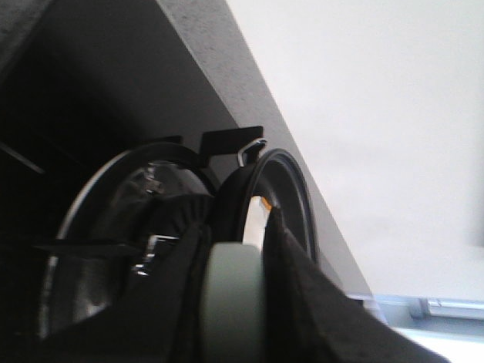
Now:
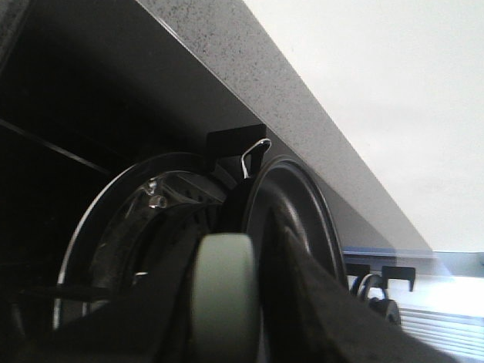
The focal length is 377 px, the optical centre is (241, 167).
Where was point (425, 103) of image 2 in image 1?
[384, 144]
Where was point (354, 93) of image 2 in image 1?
[324, 128]
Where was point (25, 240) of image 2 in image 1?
[33, 197]
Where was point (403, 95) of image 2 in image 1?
[367, 134]
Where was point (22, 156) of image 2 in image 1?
[42, 116]
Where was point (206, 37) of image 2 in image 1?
[207, 50]
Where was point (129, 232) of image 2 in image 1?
[128, 208]
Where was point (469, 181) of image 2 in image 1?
[413, 225]
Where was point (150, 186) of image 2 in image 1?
[149, 170]
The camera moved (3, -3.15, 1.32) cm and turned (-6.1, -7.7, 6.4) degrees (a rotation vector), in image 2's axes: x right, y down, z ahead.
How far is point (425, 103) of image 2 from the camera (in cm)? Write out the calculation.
Match in image 1: (384, 144)
Lens distortion: small
Without the rotation = (384, 144) rotated by (6.1, 7.7, -6.4) degrees = (442, 80)
Shift in y = 80 - 103 = -23 px
Pixels from centre = 80 - 167 = -87 px
Depth = (focal length × move down - pixels from centre × move ahead) / shift = (377 × (-3.15) - (-87) × 1.32) / (-23) = (-1187.55 - (-114.84)) / (-23) = -1072.71 / (-23) = 46.6 cm
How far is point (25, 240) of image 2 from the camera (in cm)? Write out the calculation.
Match in image 1: (33, 197)
Lens distortion: small
Without the rotation = (33, 197) rotated by (6.1, 7.7, -6.4) degrees = (98, 175)
Shift in x = 98 - 25 = 73 px
Pixels from centre = 98 - 241 = -143 px
Depth = (focal length × move right - pixels from centre × move ahead) / shift = (377 × 3 - (-143) × 1.32) / 73 = (1131 - (-188.76)) / 73 = 1319.76 / 73 = 18.1 cm
